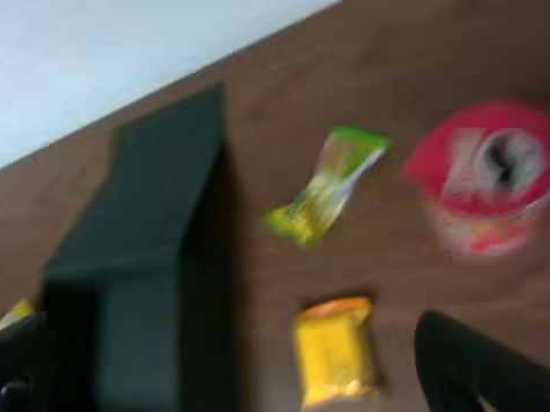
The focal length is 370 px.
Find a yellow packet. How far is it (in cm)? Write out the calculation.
Pixel: (338, 373)
Endpoints: (298, 355), (369, 348)
Size in the image = √((369 − 298)² + (355 − 348)²) = 71 px
Physical size ≈ 5.4 cm
Distance from the camera = focal length × physical size ÷ size in the image = 370 × 5.4 ÷ 71 = 28.1 cm
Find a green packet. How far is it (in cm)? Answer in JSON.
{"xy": [299, 221], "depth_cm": 31.8}
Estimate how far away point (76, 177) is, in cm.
57.4
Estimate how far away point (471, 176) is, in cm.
20.6
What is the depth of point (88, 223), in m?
0.443
